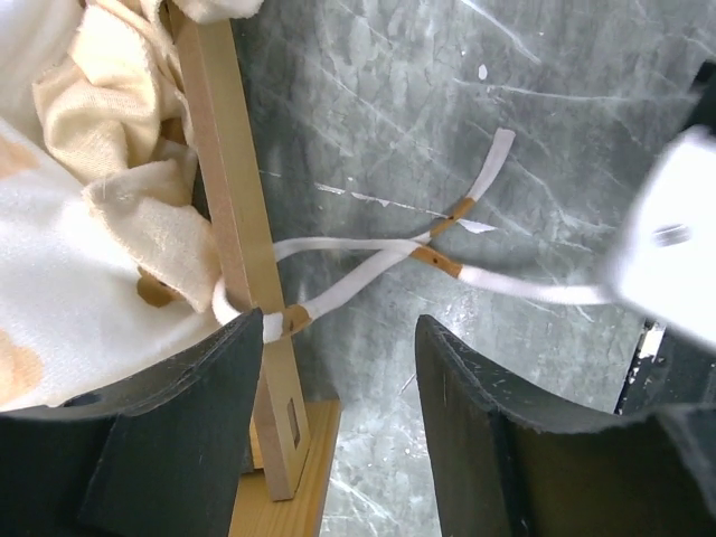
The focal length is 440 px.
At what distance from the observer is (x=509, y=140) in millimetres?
251

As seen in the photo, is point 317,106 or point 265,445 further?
point 317,106

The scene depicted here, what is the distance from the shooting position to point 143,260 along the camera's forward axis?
158 millimetres

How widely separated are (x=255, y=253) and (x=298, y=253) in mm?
82

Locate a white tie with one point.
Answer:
(375, 263)

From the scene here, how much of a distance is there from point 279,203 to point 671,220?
203mm

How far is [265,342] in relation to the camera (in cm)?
18.0

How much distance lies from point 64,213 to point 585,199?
0.26m

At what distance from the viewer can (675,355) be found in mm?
262

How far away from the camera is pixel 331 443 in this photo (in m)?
0.23

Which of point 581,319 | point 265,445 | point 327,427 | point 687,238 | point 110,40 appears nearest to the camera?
point 687,238

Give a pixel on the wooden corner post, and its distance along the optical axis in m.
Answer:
(237, 214), 0.171 m

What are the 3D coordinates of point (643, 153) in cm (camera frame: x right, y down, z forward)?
(16.6, -6.8, 25.0)

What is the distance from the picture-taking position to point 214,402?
0.10 metres

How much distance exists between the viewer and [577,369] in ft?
0.88

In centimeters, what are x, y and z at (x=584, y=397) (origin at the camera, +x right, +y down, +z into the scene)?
(14.2, 7.8, 26.9)

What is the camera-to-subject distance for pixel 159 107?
0.16m

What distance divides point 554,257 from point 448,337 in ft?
0.56

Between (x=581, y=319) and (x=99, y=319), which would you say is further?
(x=581, y=319)
